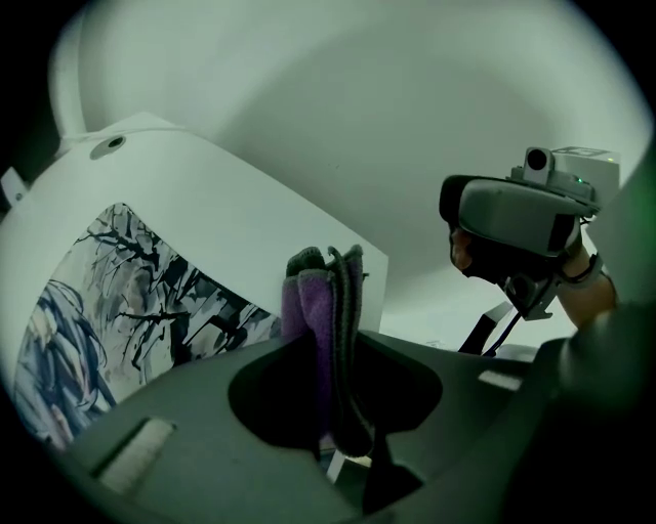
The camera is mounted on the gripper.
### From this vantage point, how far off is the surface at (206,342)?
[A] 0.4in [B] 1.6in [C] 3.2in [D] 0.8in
[C]

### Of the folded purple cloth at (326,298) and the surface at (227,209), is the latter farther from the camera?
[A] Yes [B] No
[A]

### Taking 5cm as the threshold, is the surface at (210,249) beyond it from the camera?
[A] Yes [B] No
[A]

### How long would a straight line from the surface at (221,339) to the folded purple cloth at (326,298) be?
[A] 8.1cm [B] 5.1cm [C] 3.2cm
[A]

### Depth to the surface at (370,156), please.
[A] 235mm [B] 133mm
[A]

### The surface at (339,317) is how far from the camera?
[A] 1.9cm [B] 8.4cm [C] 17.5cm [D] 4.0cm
[B]

